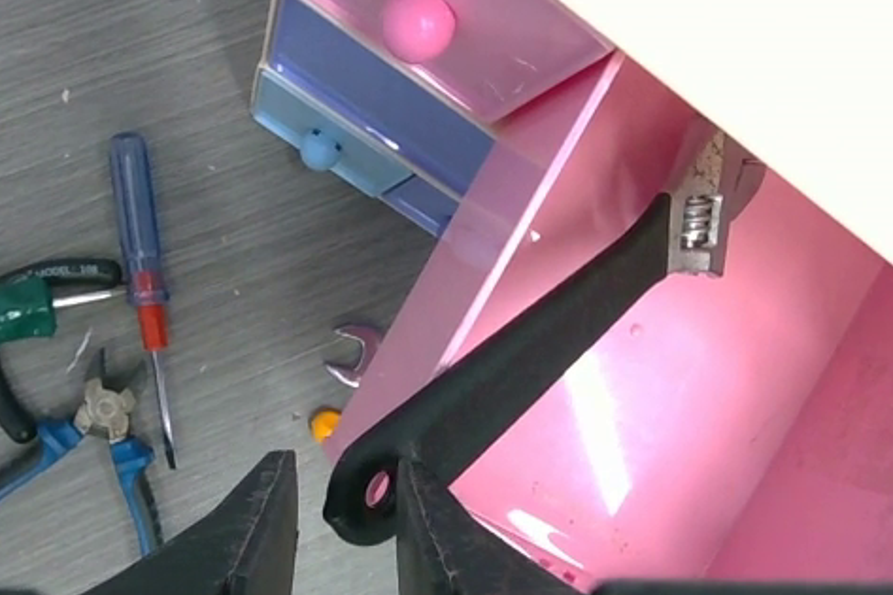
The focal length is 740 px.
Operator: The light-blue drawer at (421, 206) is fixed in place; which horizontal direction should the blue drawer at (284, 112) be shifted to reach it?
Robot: right
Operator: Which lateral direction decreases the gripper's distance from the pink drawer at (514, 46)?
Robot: right
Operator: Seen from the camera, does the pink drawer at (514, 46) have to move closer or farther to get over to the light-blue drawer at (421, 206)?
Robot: farther
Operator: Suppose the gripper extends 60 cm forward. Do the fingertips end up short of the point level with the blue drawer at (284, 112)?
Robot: Nope
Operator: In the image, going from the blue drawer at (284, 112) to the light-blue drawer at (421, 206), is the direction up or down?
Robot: down
